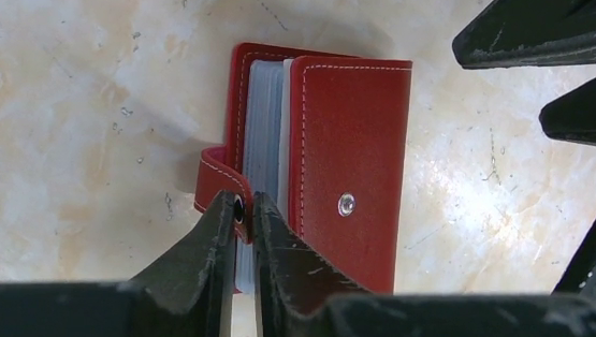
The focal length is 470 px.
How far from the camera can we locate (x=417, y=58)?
0.221 meters

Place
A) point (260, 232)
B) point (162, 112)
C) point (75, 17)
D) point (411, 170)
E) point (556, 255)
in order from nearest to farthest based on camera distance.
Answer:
point (260, 232)
point (75, 17)
point (162, 112)
point (411, 170)
point (556, 255)

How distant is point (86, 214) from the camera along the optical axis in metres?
0.166

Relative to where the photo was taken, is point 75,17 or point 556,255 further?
point 556,255

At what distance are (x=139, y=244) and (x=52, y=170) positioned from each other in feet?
0.144

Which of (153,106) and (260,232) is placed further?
(153,106)

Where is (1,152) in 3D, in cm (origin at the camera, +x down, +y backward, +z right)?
(-0.5, -14.9, -10.3)

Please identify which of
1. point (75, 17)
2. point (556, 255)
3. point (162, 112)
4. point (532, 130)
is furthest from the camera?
point (556, 255)

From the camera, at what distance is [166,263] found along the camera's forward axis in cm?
8.8

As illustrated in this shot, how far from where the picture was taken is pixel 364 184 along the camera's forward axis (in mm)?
179

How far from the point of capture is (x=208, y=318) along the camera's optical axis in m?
0.076

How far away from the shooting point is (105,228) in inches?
6.72

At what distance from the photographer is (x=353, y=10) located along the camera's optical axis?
201 mm

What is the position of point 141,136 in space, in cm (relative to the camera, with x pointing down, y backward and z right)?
(-1.2, -17.0, -6.0)

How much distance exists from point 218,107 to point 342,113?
1.98 inches

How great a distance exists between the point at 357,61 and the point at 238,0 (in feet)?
0.174

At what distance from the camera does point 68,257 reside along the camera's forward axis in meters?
0.166

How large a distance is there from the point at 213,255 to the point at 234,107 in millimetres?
93

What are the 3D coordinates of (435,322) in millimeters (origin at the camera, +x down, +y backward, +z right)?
(11, -34, 9)

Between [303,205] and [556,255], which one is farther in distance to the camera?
[556,255]

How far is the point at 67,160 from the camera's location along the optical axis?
16.0 centimetres

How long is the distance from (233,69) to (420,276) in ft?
0.478

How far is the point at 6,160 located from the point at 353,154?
12.3 cm
